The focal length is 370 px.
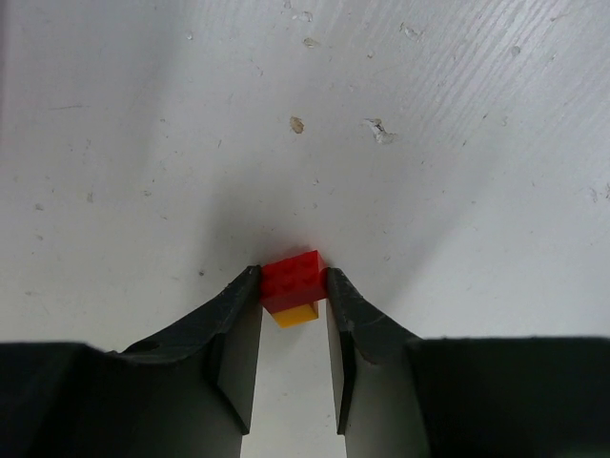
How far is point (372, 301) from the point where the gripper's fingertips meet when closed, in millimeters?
36

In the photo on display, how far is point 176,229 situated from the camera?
13.9 cm

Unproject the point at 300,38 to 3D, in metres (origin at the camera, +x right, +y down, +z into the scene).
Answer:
(-0.002, -0.057, 0.108)

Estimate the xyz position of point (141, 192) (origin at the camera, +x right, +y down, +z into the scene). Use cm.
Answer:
(-5.9, -1.5, 13.2)

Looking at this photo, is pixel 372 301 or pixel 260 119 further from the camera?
pixel 372 301

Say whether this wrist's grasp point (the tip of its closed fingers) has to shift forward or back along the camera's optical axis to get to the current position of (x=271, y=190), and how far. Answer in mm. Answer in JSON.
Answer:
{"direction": "back", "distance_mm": 18}

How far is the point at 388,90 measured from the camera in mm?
115

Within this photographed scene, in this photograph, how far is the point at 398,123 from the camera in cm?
12.1

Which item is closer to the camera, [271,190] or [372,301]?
[271,190]

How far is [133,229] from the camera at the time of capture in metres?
0.139

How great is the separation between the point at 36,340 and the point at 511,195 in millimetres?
209

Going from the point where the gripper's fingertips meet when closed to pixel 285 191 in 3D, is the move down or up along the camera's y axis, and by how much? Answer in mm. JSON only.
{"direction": "up", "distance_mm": 31}

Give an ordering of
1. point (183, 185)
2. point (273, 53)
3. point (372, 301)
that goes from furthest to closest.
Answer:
1. point (372, 301)
2. point (183, 185)
3. point (273, 53)

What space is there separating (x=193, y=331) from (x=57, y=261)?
9.7 centimetres

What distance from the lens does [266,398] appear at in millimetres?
189

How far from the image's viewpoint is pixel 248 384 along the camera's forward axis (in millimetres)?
110

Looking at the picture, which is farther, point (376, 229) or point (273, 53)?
point (376, 229)

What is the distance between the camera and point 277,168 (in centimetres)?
12.8

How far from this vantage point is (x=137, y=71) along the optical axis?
112 millimetres

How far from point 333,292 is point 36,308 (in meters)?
0.132

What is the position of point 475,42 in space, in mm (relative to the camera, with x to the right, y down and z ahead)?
(49, -56, 109)

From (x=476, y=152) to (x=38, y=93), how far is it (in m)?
0.142

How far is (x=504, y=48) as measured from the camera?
110 mm

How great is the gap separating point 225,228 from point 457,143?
0.284 ft

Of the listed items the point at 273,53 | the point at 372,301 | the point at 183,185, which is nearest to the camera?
the point at 273,53

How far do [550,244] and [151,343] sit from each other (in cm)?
14.5

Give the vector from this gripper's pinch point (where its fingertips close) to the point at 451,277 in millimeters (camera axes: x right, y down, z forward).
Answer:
(64, 1, 2)
